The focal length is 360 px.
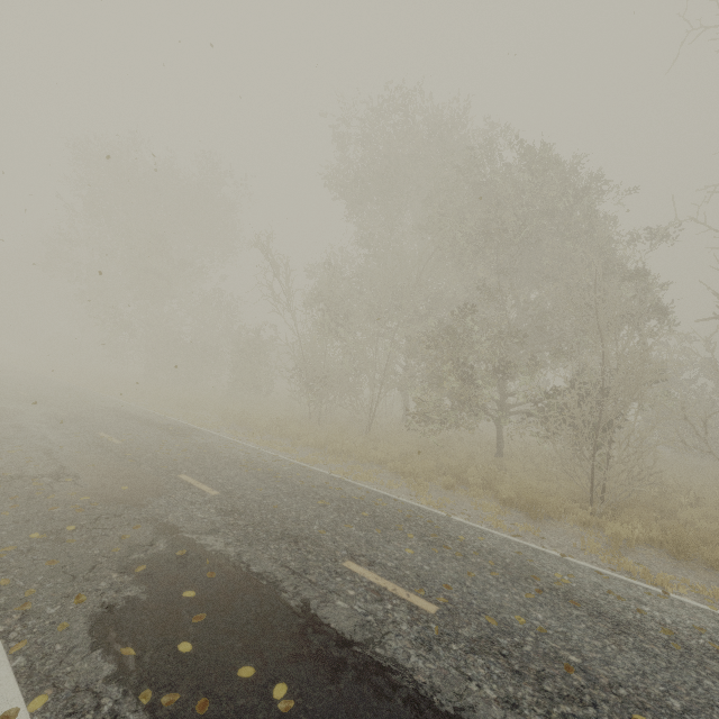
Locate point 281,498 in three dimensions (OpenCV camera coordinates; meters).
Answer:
(-1.70, 3.01, 7.80)

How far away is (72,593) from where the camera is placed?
426cm

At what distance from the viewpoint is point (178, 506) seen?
6.80 meters

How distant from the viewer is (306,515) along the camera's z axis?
279 inches

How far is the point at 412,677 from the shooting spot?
3.56 m

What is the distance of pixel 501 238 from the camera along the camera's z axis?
525 inches

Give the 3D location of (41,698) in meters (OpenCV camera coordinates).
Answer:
(-2.68, 2.85, 3.02)

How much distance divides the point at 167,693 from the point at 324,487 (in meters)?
5.91

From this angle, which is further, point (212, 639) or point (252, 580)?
point (252, 580)

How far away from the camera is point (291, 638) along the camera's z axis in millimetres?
3895

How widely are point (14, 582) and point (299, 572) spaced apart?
344 cm

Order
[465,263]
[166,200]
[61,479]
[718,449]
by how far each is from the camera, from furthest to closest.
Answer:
[166,200] → [718,449] → [465,263] → [61,479]

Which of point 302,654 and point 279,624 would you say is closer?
point 302,654

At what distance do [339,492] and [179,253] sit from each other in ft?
103

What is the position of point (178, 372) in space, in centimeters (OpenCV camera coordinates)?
(-1470, 105, 2912)

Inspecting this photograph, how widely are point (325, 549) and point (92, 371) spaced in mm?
33693

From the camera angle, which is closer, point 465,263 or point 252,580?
point 252,580

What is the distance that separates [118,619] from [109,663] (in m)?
0.59

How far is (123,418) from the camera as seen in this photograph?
14062 millimetres

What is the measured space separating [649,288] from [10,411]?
75.6 feet

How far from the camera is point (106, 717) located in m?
2.93

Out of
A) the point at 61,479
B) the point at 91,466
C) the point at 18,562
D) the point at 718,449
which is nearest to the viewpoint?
the point at 18,562
